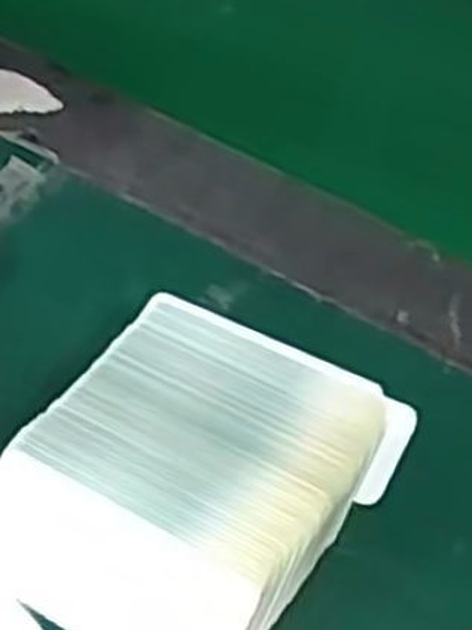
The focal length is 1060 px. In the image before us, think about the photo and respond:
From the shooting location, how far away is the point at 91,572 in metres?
0.281

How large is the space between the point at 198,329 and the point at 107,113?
0.126 metres

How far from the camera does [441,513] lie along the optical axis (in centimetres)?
31.1

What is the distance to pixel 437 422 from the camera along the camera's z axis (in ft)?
1.069

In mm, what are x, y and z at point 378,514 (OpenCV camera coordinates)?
(41, 58, 308)

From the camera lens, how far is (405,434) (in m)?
0.321

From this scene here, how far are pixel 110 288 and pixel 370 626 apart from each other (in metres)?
0.141

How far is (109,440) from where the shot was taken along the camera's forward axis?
299 mm

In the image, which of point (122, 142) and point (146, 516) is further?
point (122, 142)

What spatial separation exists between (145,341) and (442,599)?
0.113 meters

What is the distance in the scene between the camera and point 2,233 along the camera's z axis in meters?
0.376

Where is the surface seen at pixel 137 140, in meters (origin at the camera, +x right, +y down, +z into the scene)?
(-0.037, -0.066, 0.404)

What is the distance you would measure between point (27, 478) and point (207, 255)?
11.0 cm

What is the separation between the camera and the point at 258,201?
0.380 meters

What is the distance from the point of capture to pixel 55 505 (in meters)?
0.289

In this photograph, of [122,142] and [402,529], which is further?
[122,142]

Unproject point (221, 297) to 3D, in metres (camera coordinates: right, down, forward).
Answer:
(-0.005, -0.006, 0.357)

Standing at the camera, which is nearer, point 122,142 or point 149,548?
point 149,548

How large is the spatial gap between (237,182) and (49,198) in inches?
2.69

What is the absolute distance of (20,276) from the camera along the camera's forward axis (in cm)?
36.3

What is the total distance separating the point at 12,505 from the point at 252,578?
0.227 feet
